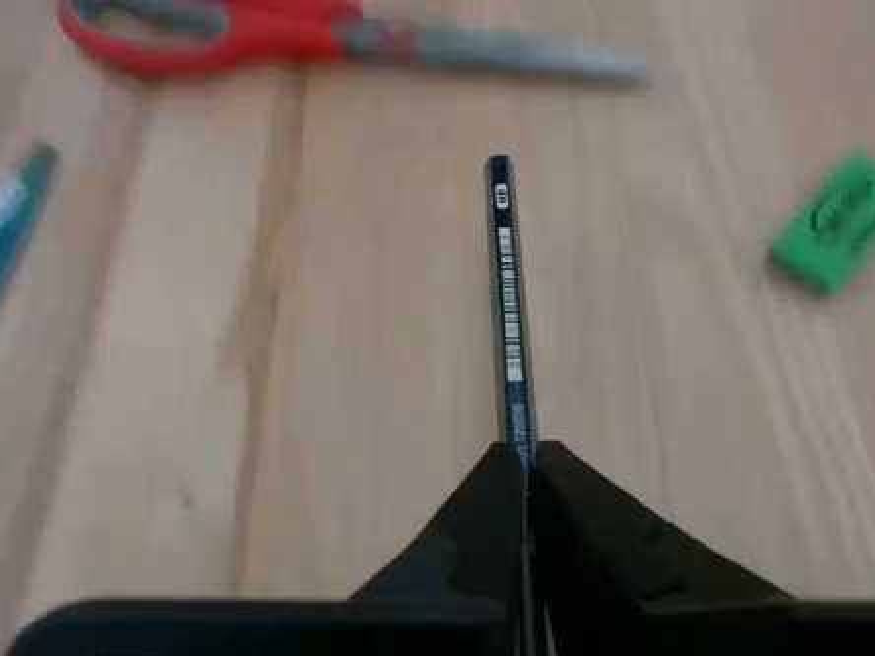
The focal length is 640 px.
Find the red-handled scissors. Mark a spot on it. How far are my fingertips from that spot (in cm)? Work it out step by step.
Where the fingertips would meet: pixel (520, 466), depth ~ 10.9 cm
Red-handled scissors: pixel (217, 32), depth ~ 20.4 cm
Ahead = object depth - fingertip depth = 20.4 - 10.9 = 9.5 cm
Right of the fingertips ~ -8.8 cm
Down from the fingertips ~ -12.4 cm
Distance = sqrt(ahead**2 + right**2 + down**2) = sqrt(9.5**2 + (-8.8)**2 + (-12.4)**2) = 17.9 cm
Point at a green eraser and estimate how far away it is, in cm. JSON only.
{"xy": [836, 233], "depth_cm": 15.9}
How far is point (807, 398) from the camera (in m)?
0.15
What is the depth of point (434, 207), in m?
0.18
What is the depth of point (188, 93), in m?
0.20
